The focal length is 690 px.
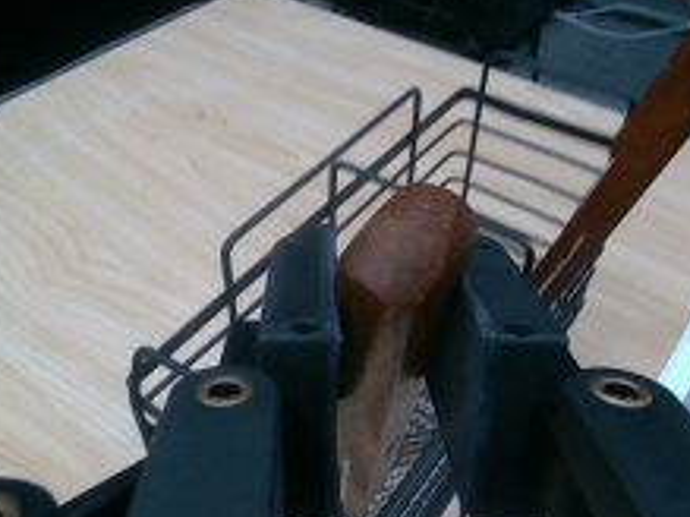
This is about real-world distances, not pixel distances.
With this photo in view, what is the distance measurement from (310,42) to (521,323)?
1.873 feet

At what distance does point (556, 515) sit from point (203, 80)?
0.536 meters

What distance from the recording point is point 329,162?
0.769 feet

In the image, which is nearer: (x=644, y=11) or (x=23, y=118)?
(x=23, y=118)

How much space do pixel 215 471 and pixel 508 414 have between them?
1.38 inches

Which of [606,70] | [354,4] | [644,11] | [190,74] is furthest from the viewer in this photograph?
[644,11]

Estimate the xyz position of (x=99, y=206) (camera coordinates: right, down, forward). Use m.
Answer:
(-0.163, -0.034, 0.447)

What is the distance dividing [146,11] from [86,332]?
118.5cm

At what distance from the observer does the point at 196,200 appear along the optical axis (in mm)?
451

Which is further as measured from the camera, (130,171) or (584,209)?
(130,171)

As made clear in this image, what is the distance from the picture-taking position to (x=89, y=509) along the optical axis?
6.5cm

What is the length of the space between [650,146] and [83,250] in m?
0.346

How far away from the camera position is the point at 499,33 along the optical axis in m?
1.690

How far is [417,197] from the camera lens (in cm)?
9.2

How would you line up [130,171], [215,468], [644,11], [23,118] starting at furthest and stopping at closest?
[644,11] > [23,118] > [130,171] > [215,468]

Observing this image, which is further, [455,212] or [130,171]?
[130,171]

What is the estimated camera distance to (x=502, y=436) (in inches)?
3.09

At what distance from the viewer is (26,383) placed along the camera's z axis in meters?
0.346

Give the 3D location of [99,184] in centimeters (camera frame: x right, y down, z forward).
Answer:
(-16.9, -5.1, 46.3)

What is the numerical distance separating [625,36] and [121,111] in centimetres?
176.9

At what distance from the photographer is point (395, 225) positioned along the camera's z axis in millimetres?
89

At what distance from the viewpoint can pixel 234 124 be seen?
517 millimetres

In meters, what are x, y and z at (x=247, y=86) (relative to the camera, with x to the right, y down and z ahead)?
(-0.080, -0.140, 0.554)
